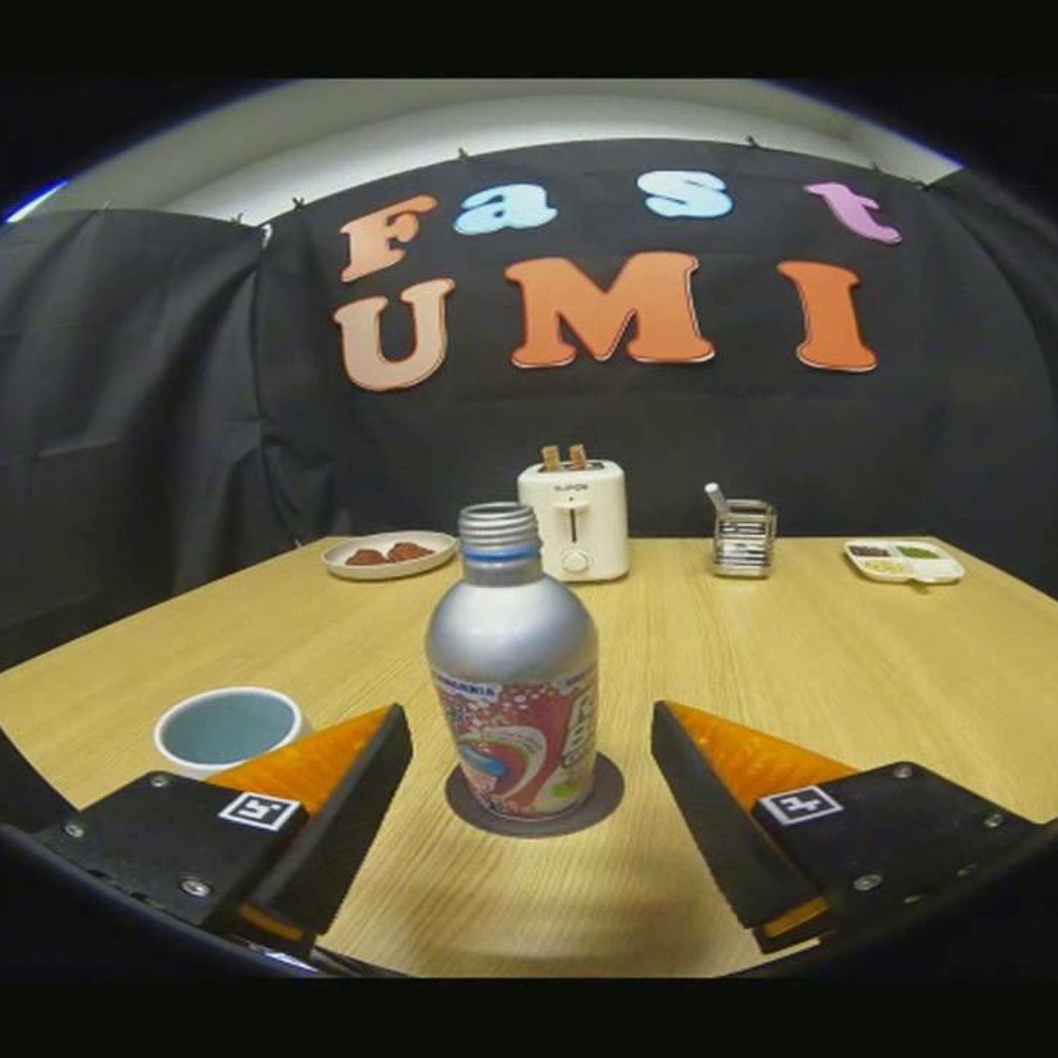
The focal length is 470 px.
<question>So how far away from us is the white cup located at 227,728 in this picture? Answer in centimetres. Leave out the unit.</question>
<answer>18.6</answer>
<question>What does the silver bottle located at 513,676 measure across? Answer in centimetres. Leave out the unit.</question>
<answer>6.7</answer>
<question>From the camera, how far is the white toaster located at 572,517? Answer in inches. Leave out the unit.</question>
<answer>24.6</answer>
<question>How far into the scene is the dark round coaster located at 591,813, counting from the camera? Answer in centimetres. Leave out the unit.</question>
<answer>21.6</answer>
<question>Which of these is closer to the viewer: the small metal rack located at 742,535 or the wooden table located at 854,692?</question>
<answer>wooden table</answer>
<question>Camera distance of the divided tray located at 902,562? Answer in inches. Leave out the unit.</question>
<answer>19.6</answer>
